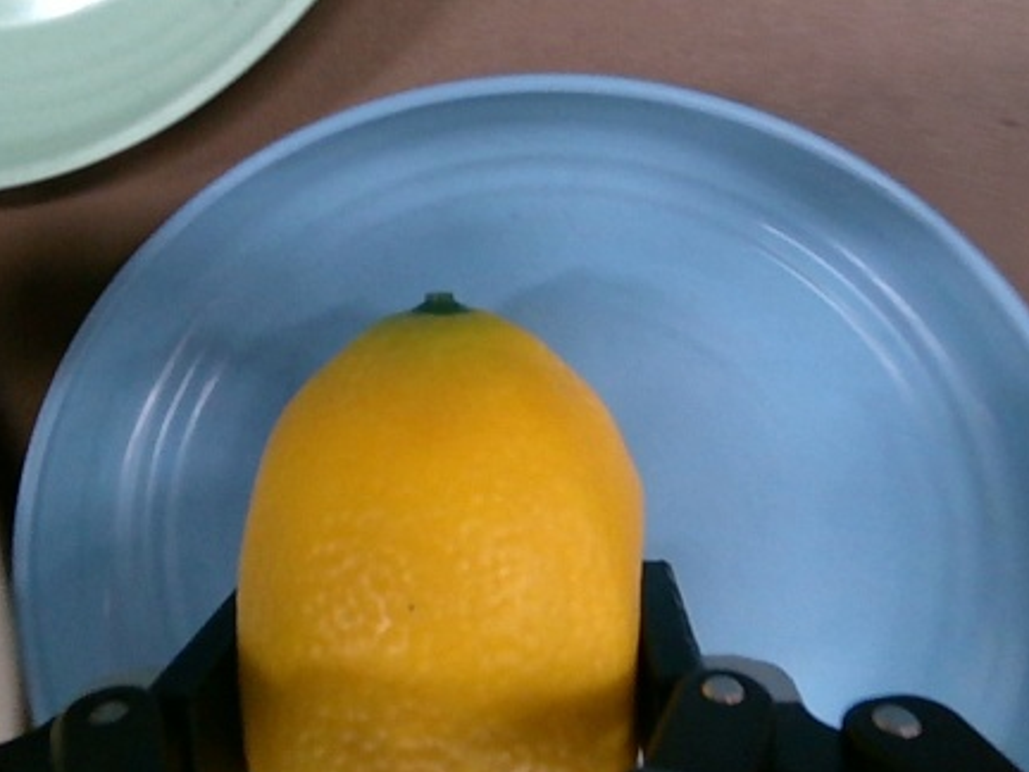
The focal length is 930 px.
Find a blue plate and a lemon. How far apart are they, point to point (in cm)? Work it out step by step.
Blue plate: pixel (882, 496), depth ≈ 17.0 cm
Lemon: pixel (439, 604), depth ≈ 11.0 cm
Difference in the image plane ≈ 7.7 cm
Depth difference = 17.0 - 11.0 = 6.0 cm
Distance = √(difference in the image plane² + depth difference²) = √(7.7² + 6.0²) = 9.8 cm
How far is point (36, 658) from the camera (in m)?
0.17
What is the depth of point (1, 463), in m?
0.19
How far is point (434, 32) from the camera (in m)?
0.17
